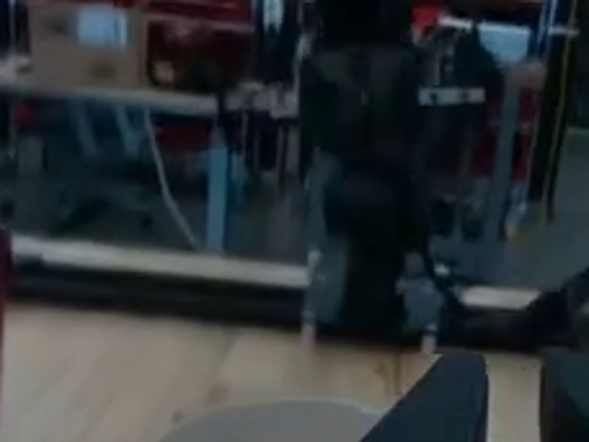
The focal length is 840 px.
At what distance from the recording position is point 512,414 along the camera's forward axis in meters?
0.634

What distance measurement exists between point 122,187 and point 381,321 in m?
3.704

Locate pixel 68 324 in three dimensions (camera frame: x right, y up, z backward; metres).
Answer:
(-0.190, -0.090, -0.765)

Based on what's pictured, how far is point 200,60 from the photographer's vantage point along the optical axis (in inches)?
127.02

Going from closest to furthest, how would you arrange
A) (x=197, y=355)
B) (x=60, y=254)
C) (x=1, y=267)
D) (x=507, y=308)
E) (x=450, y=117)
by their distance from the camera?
(x=1, y=267) < (x=450, y=117) < (x=197, y=355) < (x=507, y=308) < (x=60, y=254)

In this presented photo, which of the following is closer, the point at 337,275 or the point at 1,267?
the point at 1,267

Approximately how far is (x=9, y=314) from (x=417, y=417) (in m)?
0.745

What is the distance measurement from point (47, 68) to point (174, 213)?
42.20 inches

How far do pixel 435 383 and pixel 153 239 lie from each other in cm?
378.8

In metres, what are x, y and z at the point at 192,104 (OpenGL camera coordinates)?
(-0.333, 0.394, -2.977)

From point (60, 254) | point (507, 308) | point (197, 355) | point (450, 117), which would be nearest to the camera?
point (450, 117)

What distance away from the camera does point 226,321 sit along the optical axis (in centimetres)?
79.0

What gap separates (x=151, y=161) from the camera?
13.898 feet

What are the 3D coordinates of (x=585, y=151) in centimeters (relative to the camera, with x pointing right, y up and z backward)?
(193.3, 47.0, -536.7)

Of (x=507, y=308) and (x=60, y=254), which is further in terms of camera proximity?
(x=60, y=254)

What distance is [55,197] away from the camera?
169.67 inches

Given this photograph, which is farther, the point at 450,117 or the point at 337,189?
the point at 337,189

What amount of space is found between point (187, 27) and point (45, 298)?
2.572 m

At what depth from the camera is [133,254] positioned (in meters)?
0.963

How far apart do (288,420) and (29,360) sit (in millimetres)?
309

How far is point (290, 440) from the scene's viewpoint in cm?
45.1

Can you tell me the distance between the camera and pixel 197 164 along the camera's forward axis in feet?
13.954

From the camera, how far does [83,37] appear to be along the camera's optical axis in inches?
115.54
